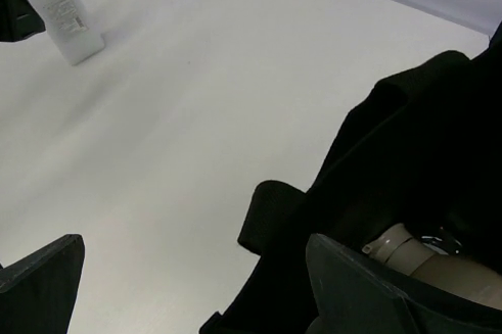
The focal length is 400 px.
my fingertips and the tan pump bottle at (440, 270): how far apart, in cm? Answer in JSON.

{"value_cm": 29.5}

